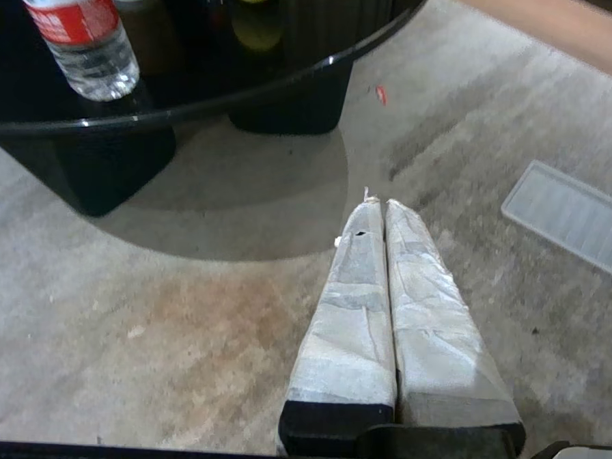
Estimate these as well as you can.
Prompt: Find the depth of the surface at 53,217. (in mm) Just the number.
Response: 898

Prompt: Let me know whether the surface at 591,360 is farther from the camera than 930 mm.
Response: no

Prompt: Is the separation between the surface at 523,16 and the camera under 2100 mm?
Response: yes

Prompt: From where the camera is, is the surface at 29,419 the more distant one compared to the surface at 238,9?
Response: yes

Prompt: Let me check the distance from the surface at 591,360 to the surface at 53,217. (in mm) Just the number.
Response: 1016

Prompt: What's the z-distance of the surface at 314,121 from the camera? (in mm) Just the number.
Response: 968

